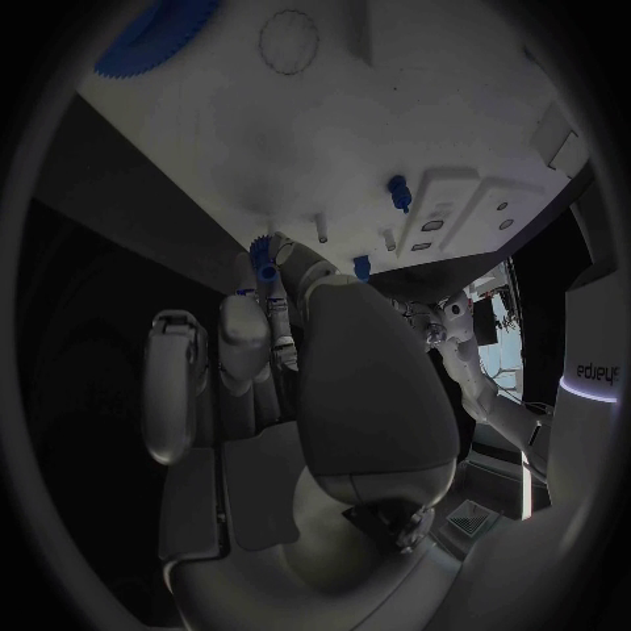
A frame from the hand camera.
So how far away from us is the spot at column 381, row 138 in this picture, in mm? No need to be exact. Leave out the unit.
78
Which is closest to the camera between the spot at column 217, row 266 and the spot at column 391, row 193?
spot at column 391, row 193
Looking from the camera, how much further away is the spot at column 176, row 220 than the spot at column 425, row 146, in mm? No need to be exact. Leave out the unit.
32
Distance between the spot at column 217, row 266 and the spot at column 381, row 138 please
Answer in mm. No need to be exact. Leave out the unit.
192
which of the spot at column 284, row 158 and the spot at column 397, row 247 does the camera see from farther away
spot at column 397, row 247
